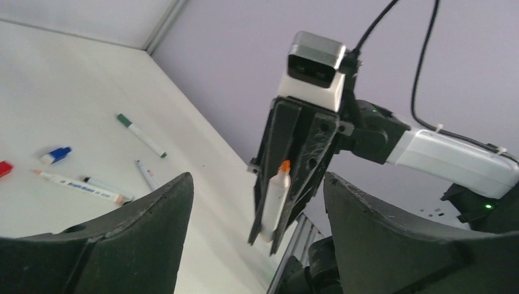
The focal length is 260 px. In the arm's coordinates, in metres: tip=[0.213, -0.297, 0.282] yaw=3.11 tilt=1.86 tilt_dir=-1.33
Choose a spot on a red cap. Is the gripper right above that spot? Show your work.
Red cap: pixel (6, 166)
Spot straight below the gripper: below the image
Gap right in the image ≈ -0.174 m
Gap up in the image ≈ 0.143 m
Image right, in the arm's axes = (cos(yaw), sin(yaw)) = (cos(3.11), sin(3.11)) = (-1.000, 0.032)
Image up, in the arm's axes = (-sin(yaw), cos(yaw)) = (-0.032, -1.000)
Move = gap right × image right + gap up × image up = -0.174 × (-1.000, 0.032) + 0.143 × (-0.032, -1.000) = (0.169, -0.149) m
Goal = tip + move = (0.213, -0.297) + (0.169, -0.149) = (0.382, -0.446) m
Distance to move = √(0.169² + (-0.149)²) = 0.225 m
Lined up (within 0.02 m)? 0.225 ≥ 0.02, so no
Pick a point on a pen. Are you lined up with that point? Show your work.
Pen: pixel (146, 173)
Spot straight below the gripper: below the image
Gap right in the image ≈ -0.037 m
Gap up in the image ≈ 0.272 m
Image right, in the arm's axes = (cos(yaw), sin(yaw)) = (cos(3.11), sin(3.11)) = (-1.000, 0.032)
Image up, in the arm's axes = (-sin(yaw), cos(yaw)) = (-0.032, -1.000)
Move = gap right × image right + gap up × image up = -0.037 × (-1.000, 0.032) + 0.272 × (-0.032, -1.000) = (0.028, -0.273) m
Goal = tip + move = (0.213, -0.297) + (0.028, -0.273) = (0.241, -0.570) m
Distance to move = √(0.028² + (-0.273)²) = 0.274 m
Lined up (within 0.02 m)? 0.274 ≥ 0.02, so no
